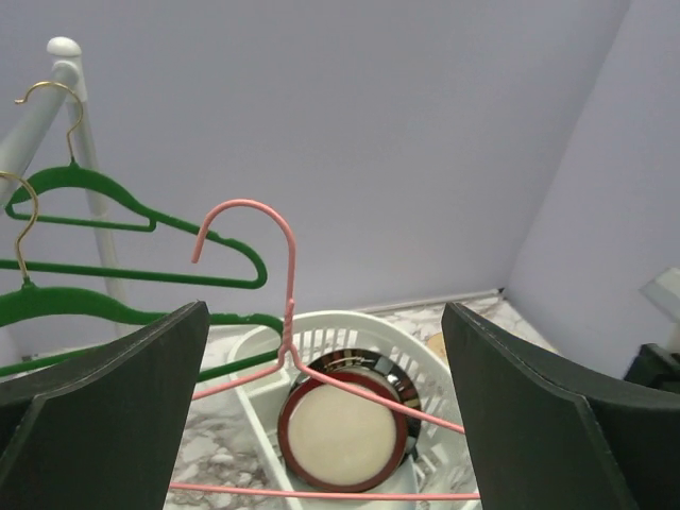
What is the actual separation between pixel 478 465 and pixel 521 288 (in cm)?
115.9

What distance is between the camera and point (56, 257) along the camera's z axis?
2.397ft

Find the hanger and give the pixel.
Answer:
[289,265]

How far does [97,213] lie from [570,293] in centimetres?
102.6

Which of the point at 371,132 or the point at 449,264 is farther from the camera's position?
the point at 449,264

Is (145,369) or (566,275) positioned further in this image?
(566,275)

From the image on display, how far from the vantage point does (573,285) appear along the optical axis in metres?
1.02

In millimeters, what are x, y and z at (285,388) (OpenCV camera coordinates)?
(-96, 214, 695)

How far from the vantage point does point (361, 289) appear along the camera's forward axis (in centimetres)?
102.3

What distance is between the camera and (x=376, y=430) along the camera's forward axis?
0.66 metres

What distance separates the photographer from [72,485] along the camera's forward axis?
0.08 meters

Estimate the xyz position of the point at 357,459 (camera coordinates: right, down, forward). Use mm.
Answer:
(22, 299, 620)

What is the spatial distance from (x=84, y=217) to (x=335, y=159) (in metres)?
0.45

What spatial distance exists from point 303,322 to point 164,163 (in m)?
0.36

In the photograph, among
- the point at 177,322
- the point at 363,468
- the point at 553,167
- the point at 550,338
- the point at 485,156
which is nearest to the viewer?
the point at 177,322

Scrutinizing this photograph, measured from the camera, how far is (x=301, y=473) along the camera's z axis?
59.0 cm

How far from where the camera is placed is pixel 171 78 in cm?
62.9

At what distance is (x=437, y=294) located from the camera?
1135mm
